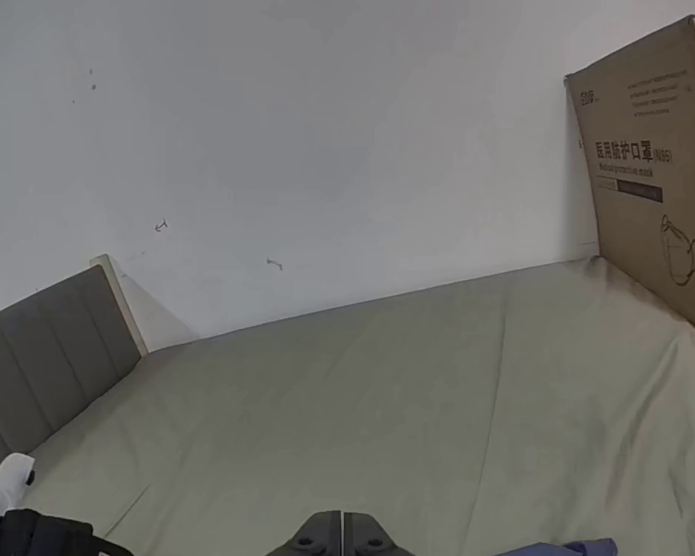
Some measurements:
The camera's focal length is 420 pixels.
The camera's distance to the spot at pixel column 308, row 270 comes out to 48 in.
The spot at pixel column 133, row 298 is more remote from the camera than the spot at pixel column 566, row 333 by 27 in.
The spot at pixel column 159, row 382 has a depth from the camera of 40 in.
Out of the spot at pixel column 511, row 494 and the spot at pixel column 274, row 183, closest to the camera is the spot at pixel column 511, row 494.
